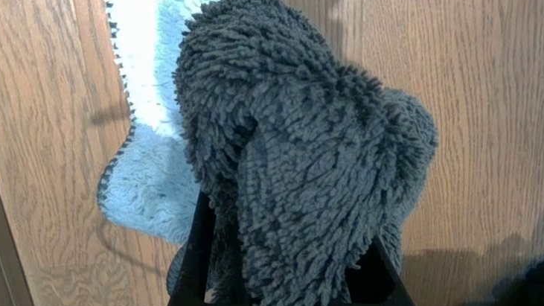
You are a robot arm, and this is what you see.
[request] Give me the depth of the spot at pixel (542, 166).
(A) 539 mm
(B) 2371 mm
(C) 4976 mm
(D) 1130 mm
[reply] (A)
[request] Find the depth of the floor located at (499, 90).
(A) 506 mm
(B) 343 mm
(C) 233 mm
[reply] (A)
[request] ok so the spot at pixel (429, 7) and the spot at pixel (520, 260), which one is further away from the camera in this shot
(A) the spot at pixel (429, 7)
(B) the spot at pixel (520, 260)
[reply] (B)
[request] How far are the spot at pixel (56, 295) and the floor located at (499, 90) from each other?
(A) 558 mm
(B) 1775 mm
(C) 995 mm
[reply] (A)
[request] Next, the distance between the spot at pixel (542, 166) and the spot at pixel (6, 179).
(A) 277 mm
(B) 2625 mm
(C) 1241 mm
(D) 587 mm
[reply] (D)
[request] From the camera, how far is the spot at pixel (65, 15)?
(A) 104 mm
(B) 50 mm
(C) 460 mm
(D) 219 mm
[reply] (C)
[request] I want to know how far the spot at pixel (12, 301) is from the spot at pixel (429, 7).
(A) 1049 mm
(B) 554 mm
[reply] (B)
